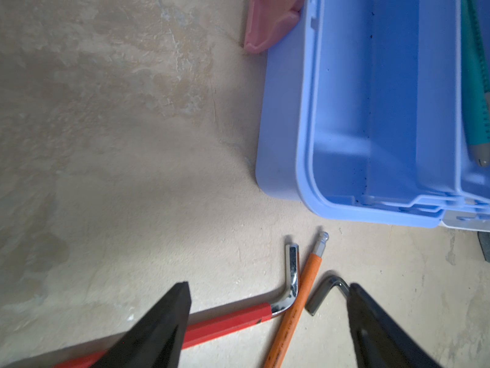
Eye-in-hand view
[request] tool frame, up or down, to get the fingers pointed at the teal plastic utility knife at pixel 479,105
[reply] up
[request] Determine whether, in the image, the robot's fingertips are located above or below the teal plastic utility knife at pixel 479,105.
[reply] below
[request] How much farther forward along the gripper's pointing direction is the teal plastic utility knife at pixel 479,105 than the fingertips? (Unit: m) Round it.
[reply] 0.12
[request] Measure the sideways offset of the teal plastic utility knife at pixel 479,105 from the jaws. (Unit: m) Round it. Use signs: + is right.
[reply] 0.19
